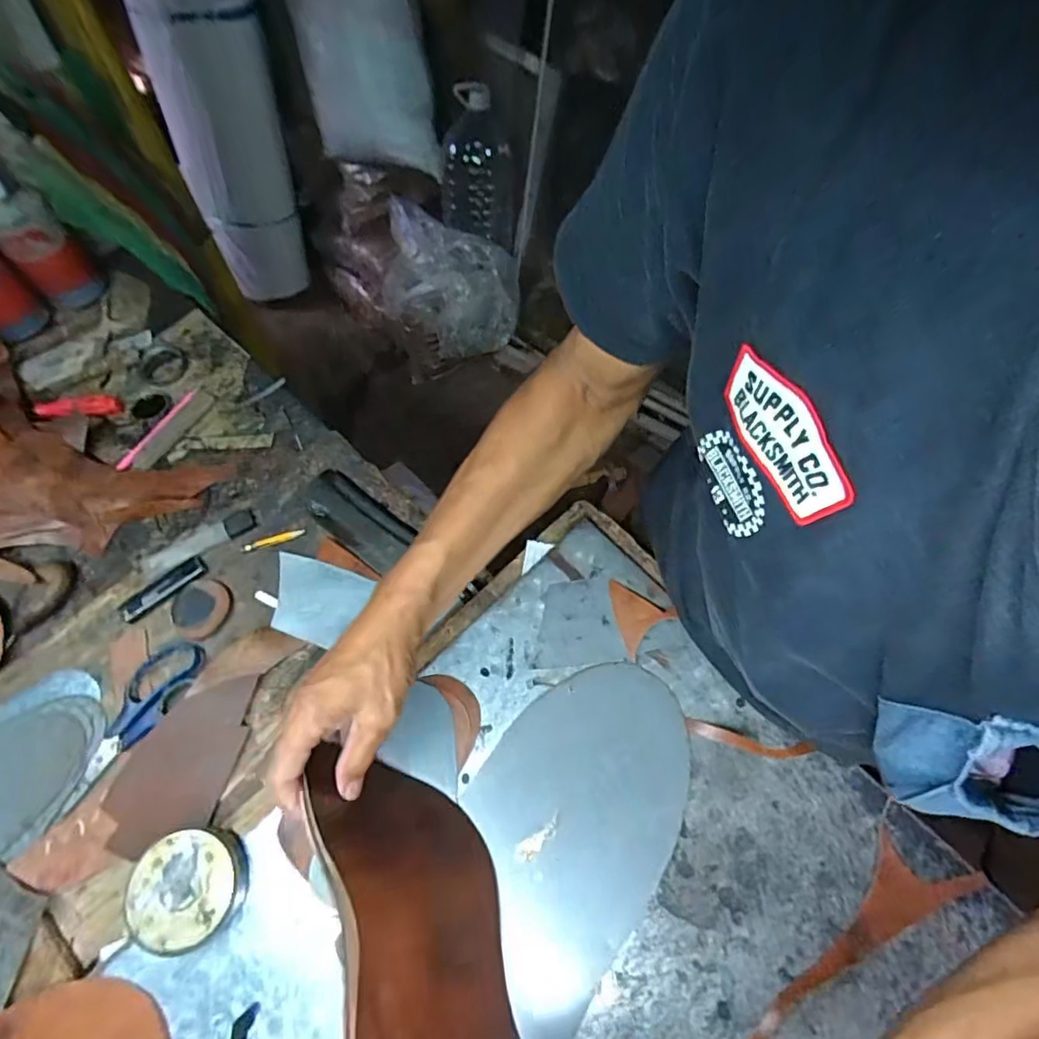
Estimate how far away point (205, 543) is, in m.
0.573
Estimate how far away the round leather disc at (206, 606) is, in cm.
54.1
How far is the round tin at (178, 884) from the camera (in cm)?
41.9
